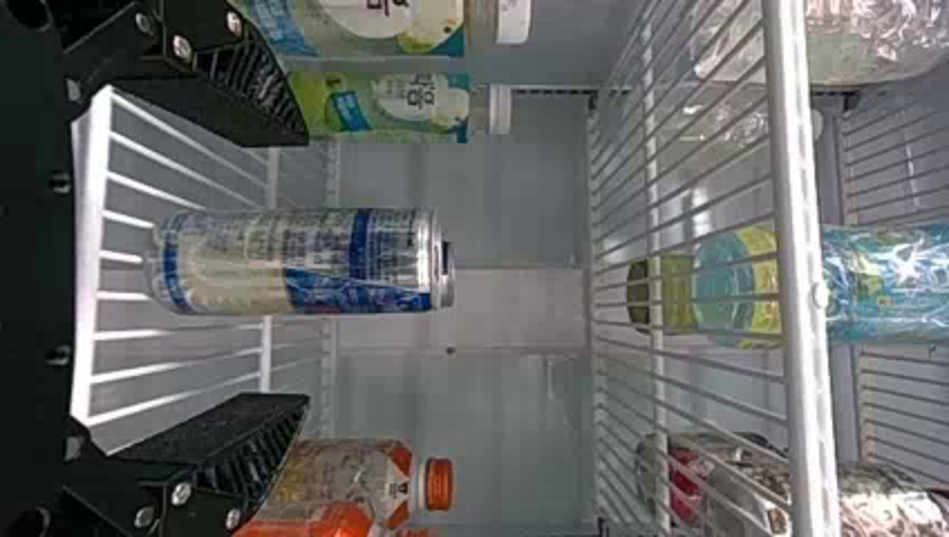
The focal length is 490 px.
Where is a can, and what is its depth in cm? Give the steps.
Position in the image: (305, 262)
Endpoints: (295, 211), (295, 312)
Span in the image = 312 - 211 = 101 px
Physical span: about 4.8 cm
Depth = focal length * physical span / span in the image = 490 * 4.8 / 101 = 23.3 cm
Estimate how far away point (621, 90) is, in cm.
42.2
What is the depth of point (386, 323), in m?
0.516
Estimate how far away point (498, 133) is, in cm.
39.7
